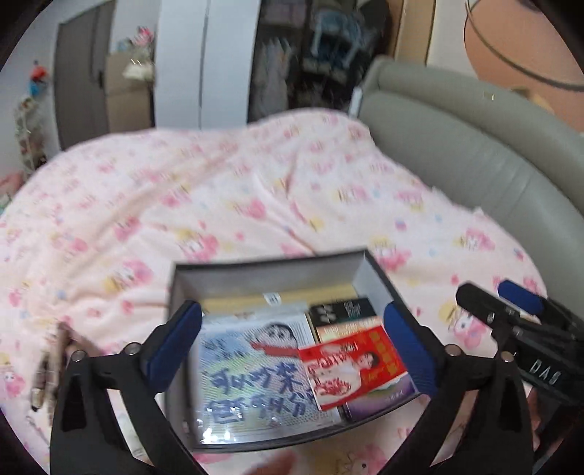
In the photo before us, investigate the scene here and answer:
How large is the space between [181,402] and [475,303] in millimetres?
284

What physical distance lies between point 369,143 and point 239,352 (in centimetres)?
92.5

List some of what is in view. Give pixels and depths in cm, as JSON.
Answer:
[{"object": "portrait", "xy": [352, 365], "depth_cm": 24.8}, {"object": "cartoon-print packet", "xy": [252, 369], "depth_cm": 23.8}, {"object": "yellow envelope", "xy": [277, 294], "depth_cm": 35.1}, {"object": "black Smart Devil box", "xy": [341, 310], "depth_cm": 32.2}]

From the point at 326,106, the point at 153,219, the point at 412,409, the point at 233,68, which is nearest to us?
the point at 412,409

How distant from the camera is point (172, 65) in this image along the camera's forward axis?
1.115m

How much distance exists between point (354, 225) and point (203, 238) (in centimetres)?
32.8

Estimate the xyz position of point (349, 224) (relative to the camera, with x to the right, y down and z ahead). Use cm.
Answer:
(13.3, -3.1, 49.3)

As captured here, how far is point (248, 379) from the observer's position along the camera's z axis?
227 mm

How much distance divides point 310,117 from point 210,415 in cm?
104.5

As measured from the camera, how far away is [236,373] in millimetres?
231

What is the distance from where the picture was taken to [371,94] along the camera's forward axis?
1006 mm

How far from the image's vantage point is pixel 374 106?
3.156 feet

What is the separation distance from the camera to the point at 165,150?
703 mm

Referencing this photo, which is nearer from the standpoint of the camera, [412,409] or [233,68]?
[412,409]

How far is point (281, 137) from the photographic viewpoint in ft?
2.831

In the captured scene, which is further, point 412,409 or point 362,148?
point 362,148

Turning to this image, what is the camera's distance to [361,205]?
0.529 m

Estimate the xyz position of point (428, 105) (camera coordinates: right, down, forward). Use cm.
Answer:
(59.7, -57.7, 71.1)
